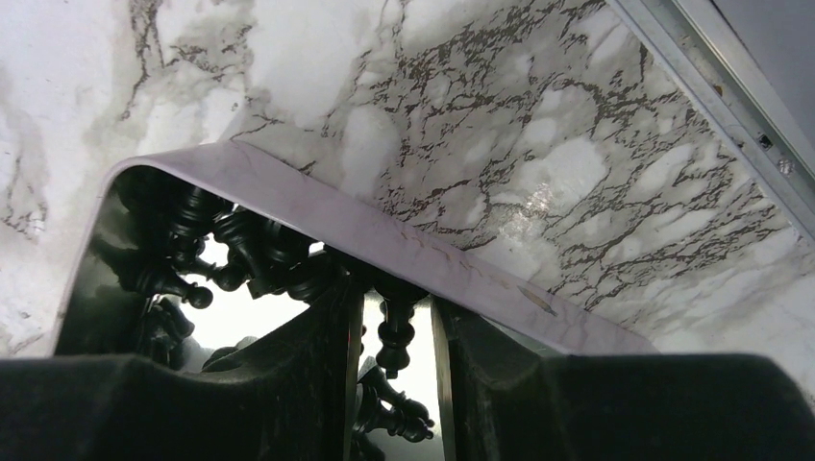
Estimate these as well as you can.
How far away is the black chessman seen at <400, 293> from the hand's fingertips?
Roughly 0.010 m.
